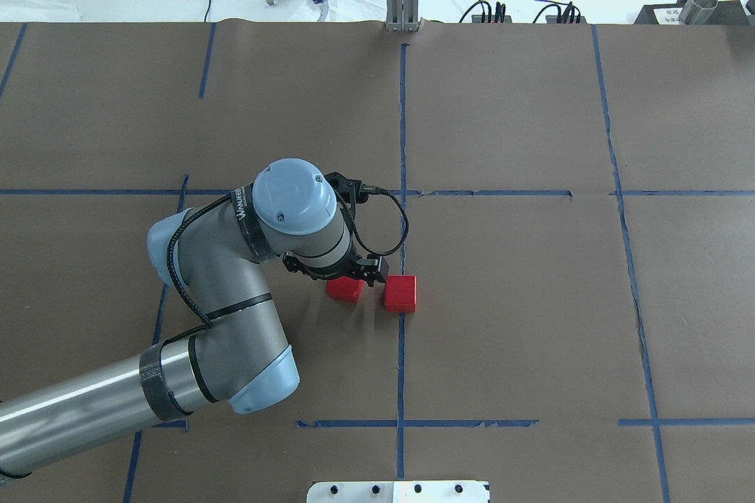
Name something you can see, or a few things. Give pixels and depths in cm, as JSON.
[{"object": "metal cup", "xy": [694, 12], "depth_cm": 107.5}, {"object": "aluminium profile post", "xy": [402, 16], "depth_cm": 99.2}]
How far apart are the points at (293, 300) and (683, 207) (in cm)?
71.8
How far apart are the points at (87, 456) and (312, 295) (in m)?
0.41
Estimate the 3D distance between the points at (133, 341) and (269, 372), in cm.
42.9
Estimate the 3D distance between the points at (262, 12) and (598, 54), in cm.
78.8
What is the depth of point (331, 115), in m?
0.95
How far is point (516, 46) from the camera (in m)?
1.02
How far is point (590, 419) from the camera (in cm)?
76.2
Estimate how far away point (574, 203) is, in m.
0.90
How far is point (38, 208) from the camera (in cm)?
88.4
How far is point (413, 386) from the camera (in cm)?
77.5
